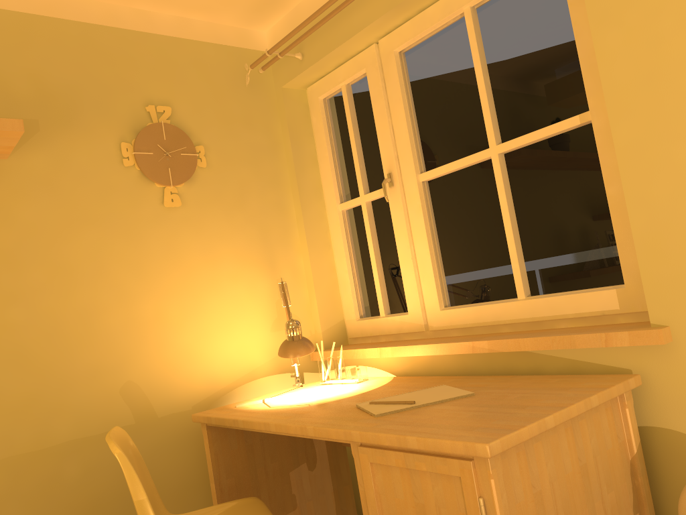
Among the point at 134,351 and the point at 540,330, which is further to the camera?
the point at 134,351

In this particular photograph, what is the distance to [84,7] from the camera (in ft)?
7.74

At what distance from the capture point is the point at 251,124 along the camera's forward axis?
2.76 meters

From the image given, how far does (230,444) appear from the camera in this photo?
7.43 feet

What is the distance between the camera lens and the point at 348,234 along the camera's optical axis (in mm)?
2789

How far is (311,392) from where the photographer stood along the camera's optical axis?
7.49 feet

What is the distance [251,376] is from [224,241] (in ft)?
1.95

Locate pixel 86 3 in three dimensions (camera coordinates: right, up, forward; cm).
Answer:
(-102, 101, 237)

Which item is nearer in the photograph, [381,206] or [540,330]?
[540,330]

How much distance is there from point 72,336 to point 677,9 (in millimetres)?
2125

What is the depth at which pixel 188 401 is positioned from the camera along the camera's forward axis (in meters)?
2.36

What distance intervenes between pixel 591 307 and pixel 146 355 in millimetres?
1609

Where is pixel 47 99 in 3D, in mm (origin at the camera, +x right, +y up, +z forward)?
(-1102, 588, 2213)

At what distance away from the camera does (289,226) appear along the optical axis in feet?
9.19

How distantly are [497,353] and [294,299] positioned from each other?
3.50 ft

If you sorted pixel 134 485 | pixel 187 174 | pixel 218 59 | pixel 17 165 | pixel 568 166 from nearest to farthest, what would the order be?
pixel 134 485
pixel 568 166
pixel 17 165
pixel 187 174
pixel 218 59

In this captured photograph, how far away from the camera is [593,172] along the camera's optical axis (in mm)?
1852

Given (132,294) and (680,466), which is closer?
(680,466)

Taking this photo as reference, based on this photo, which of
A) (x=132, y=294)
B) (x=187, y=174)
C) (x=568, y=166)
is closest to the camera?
(x=568, y=166)

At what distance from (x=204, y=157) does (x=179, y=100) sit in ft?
0.85

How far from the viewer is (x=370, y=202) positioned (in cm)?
265

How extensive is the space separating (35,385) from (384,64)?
180cm

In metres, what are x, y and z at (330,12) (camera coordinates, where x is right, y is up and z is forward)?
(-0.05, 0.96, 2.33)
